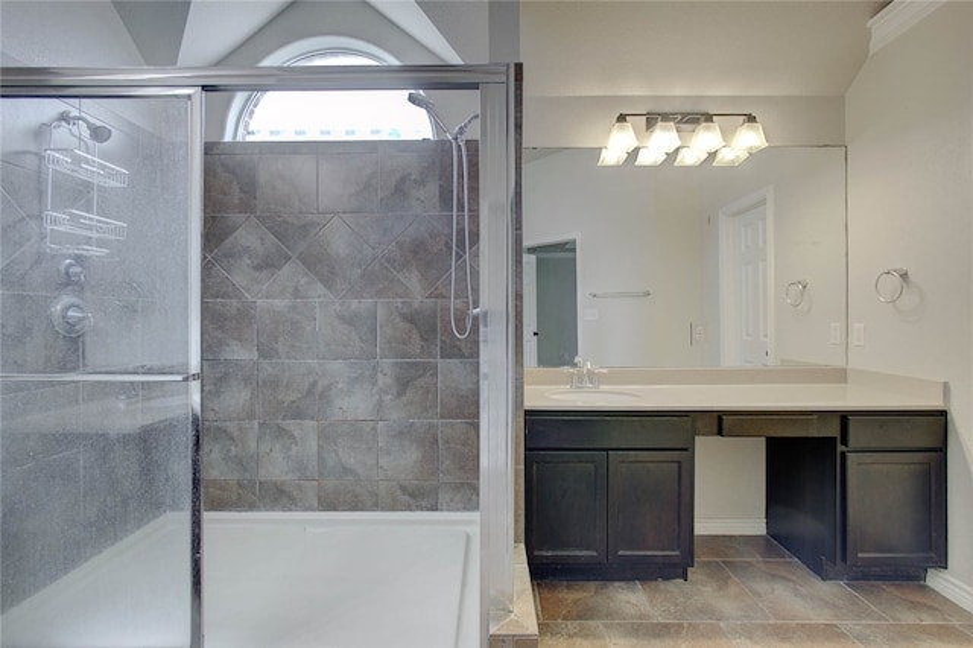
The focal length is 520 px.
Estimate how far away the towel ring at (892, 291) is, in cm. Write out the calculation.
Endpoints: (891, 268), (891, 304)
Real span ≈ 16.4 cm
Span in pixels = 304 − 268 = 36 px
Distance = focal length × real span / span in pixels = 520 × 16.4 / 36 = 236.9 cm
